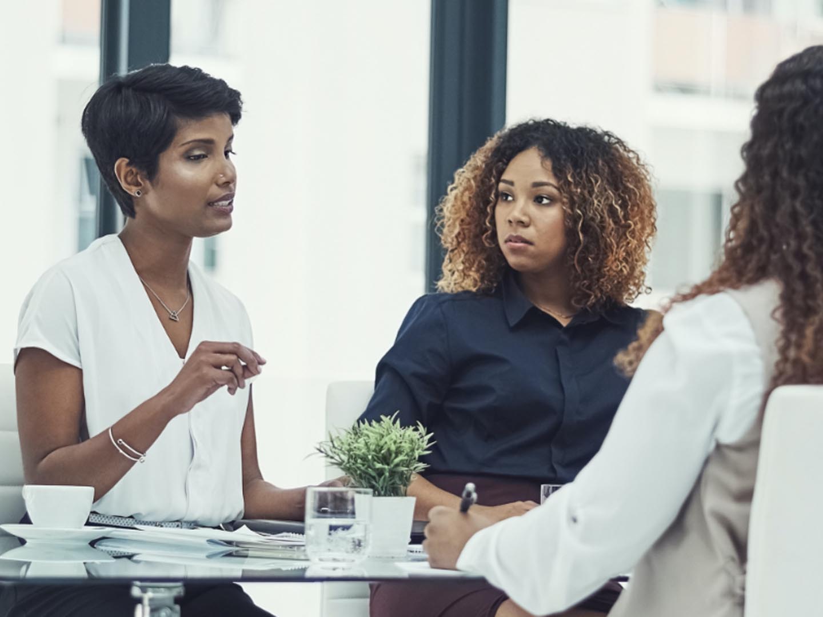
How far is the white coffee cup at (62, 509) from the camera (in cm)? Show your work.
Edges: (22, 495), (93, 497)
True size ~ 9.2 cm
Size in pixels = sqrt((93 - 22)**2 + (497 - 495)**2) = 71 px
Focal length ~ 2680 px
Distance from the camera = focal length * true size / size in pixels = 2680 * 9.2 / 71 = 347.3 cm
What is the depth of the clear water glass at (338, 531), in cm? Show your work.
Edges: (338, 487), (338, 565)
True size ~ 9.8 cm
Size in pixels = 565 - 487 = 78 px
Distance from the camera = focal length * true size / size in pixels = 2680 * 9.8 / 78 = 336.7 cm
